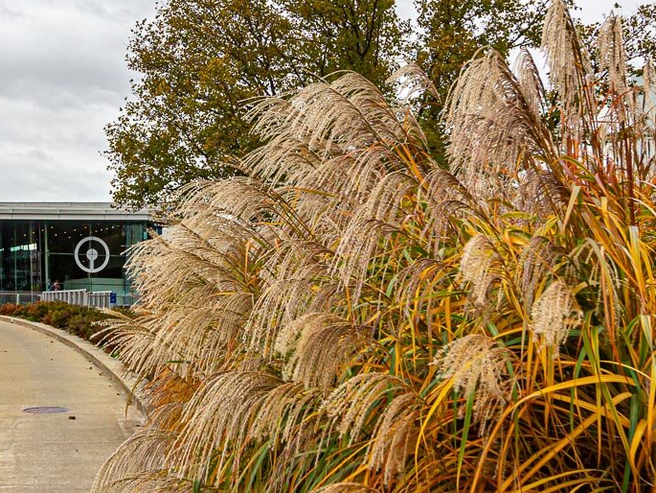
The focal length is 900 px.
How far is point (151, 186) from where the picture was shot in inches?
747

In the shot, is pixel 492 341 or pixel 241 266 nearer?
pixel 492 341

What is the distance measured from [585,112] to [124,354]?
260cm

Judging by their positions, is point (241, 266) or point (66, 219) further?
point (66, 219)

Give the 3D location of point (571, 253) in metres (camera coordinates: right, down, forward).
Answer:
(0.59, 0.02, 2.29)

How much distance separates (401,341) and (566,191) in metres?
0.63

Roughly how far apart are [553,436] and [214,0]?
57.8ft

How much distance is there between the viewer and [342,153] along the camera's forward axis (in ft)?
9.70

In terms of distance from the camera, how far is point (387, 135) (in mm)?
3000

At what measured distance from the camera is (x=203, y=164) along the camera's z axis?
1884cm

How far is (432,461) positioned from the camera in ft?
7.26

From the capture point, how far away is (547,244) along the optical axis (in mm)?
2188

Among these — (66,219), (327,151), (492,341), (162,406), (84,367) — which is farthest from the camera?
(66,219)

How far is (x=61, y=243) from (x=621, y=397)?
55.1 meters

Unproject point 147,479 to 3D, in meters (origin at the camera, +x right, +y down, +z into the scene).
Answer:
(-0.71, 0.92, 3.47)

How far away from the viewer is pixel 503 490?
6.74ft

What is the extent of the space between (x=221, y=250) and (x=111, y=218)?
4976cm

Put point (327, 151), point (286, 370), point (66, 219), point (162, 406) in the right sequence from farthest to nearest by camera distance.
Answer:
point (66, 219)
point (162, 406)
point (327, 151)
point (286, 370)

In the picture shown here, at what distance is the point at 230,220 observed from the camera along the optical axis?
149 inches

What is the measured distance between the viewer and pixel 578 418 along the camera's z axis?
88.0 inches

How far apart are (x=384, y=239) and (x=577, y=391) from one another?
29.4 inches

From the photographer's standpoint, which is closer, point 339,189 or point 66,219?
point 339,189

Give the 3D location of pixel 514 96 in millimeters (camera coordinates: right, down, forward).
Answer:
(469, -379, 2363)
